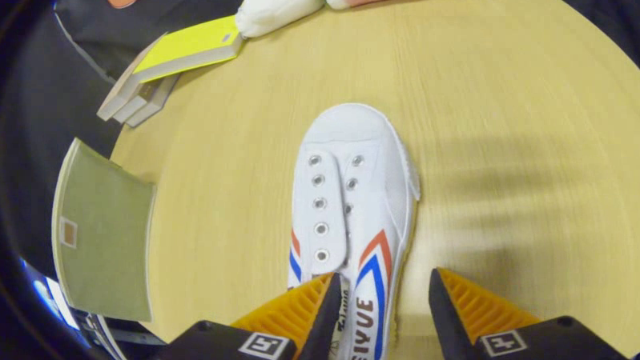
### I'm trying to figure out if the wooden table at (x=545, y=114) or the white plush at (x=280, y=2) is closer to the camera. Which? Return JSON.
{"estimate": "wooden table"}

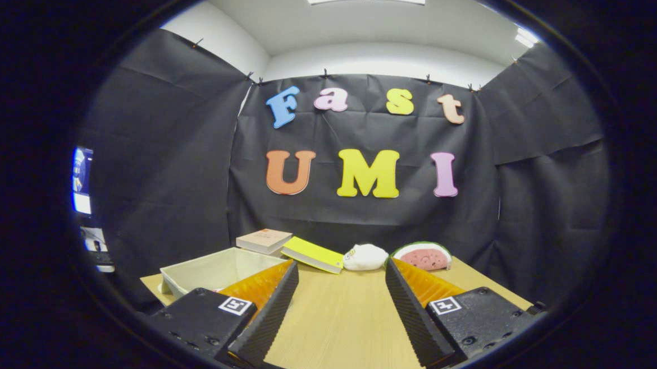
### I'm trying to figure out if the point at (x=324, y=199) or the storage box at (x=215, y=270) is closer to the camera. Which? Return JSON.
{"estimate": "storage box at (x=215, y=270)"}

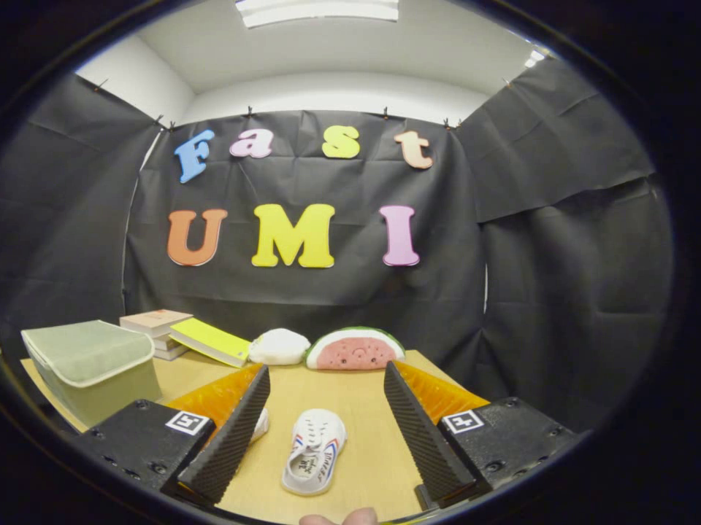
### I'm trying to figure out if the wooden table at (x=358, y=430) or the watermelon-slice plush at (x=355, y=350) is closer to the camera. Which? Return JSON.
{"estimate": "wooden table"}

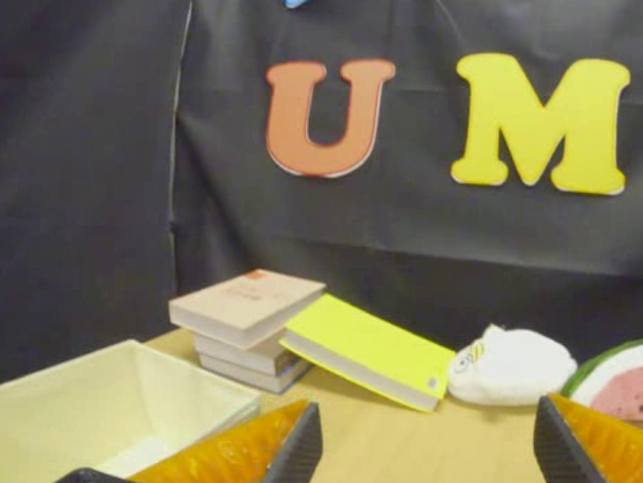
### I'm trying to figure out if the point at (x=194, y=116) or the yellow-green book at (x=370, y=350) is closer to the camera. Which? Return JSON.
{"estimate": "yellow-green book at (x=370, y=350)"}

